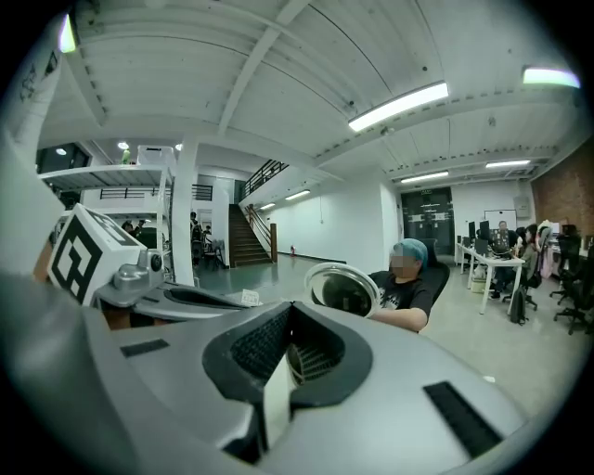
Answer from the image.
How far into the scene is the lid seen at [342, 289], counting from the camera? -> Maybe 21.1 centimeters.
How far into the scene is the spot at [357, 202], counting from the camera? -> Maybe 352.9 centimeters.
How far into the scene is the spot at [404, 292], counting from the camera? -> Maybe 65.0 centimeters.
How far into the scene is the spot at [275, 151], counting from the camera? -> Maybe 235.2 centimeters.
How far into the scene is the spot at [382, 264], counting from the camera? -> Maybe 304.2 centimeters.
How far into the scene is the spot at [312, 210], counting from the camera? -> Maybe 486.0 centimeters.
